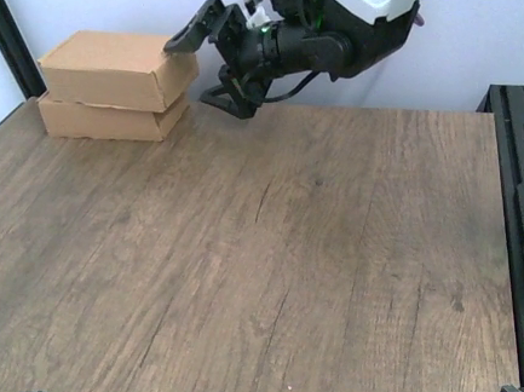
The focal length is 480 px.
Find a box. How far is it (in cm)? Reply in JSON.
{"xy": [99, 68], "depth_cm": 57.6}
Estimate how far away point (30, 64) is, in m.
0.788
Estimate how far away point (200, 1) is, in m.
0.656
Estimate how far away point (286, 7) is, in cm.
46.6
